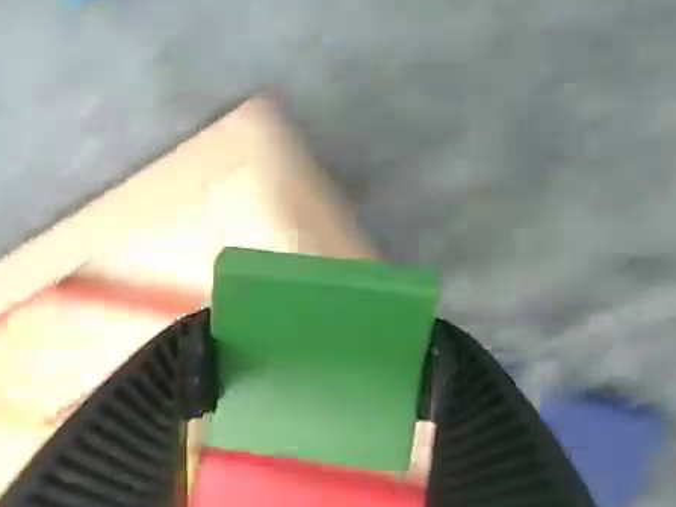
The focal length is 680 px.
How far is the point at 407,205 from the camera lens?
0.517 feet

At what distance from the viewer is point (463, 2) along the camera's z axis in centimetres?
14.1

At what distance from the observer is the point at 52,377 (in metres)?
0.176

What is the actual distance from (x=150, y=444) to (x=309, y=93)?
0.274 ft

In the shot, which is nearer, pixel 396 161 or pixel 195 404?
pixel 195 404

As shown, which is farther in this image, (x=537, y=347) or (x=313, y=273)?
(x=537, y=347)

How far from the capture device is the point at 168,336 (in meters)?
0.117

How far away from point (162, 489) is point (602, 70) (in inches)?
4.70

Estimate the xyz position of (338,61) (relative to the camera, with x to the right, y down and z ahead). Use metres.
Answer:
(0.000, -0.041, 0.145)

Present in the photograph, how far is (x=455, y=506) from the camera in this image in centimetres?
8.7

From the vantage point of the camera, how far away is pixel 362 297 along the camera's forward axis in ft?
0.382

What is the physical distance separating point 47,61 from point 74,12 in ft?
0.041

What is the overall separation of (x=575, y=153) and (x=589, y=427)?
0.067 metres

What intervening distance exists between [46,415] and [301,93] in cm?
10.7

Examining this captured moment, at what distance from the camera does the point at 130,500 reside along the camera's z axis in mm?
85

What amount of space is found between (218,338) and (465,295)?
0.067 meters

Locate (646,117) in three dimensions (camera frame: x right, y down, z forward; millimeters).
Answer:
(67, -30, 150)

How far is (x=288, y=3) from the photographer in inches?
5.56

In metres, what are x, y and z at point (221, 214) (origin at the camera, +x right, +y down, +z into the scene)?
(-0.027, -0.009, 0.157)

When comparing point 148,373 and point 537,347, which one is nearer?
point 148,373

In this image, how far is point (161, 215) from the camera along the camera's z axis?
15.8cm
